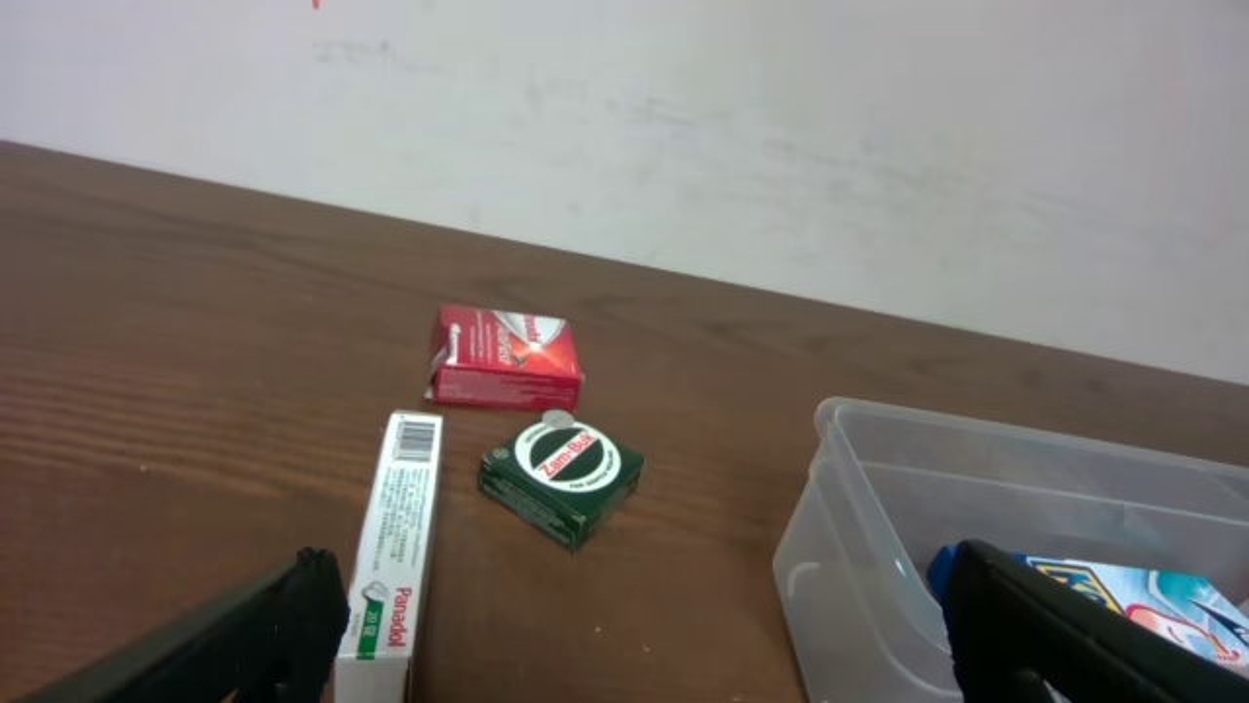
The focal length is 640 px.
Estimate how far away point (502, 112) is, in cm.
54.1
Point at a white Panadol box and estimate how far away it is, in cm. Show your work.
Location: (393, 555)
Endpoints: (357, 553), (424, 565)
Apparent size = sqrt((424 - 357)**2 + (565 - 553)**2) = 68 px
Actual size ~ 2.4 cm
Depth = focal length * actual size / apparent size = 640 * 2.4 / 68 = 22.6 cm
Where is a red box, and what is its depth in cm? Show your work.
Location: (504, 352)
Endpoints: (434, 352), (578, 364)
Apparent size = sqrt((578 - 434)**2 + (364 - 352)**2) = 144 px
Actual size ~ 8.7 cm
Depth = focal length * actual size / apparent size = 640 * 8.7 / 144 = 38.7 cm
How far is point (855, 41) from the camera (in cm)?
52.8
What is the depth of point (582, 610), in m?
0.287
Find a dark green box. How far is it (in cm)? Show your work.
Location: (561, 475)
Endpoints: (512, 441), (614, 507)
Apparent size = sqrt((614 - 512)**2 + (507 - 441)**2) = 121 px
Actual size ~ 6.3 cm
Depth = focal length * actual size / apparent size = 640 * 6.3 / 121 = 33.3 cm
